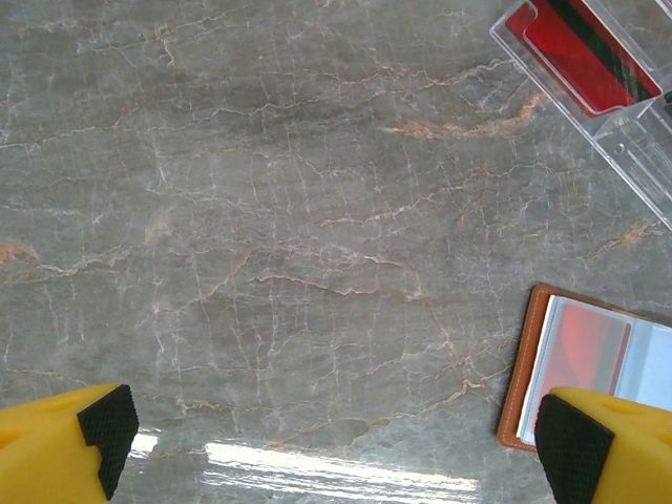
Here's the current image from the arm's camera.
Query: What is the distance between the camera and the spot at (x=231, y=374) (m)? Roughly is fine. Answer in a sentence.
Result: In this image, the depth of the spot at (x=231, y=374) is roughly 0.24 m.
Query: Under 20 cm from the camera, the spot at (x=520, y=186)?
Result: no
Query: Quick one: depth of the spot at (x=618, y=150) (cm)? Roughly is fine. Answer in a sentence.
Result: Measured from the camera, the spot at (x=618, y=150) is 28 cm away.
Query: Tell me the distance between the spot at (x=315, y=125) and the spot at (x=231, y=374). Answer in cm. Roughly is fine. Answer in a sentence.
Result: The vector from the spot at (x=315, y=125) to the spot at (x=231, y=374) has a length of 15 cm.
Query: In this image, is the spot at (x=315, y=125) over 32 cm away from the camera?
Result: no
